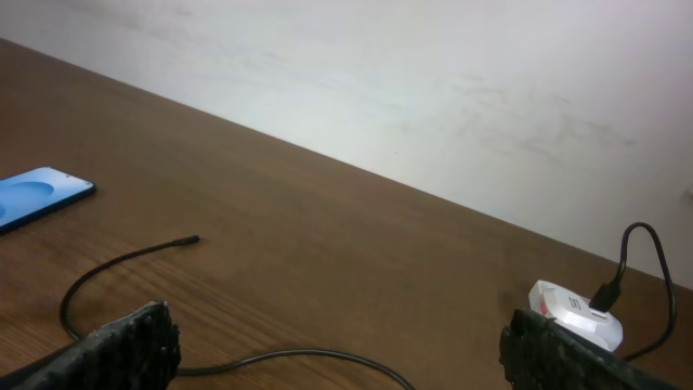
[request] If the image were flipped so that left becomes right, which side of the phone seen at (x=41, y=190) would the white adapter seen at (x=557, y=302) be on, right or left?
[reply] Left
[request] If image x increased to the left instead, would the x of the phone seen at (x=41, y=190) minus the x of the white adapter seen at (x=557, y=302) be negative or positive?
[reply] Positive
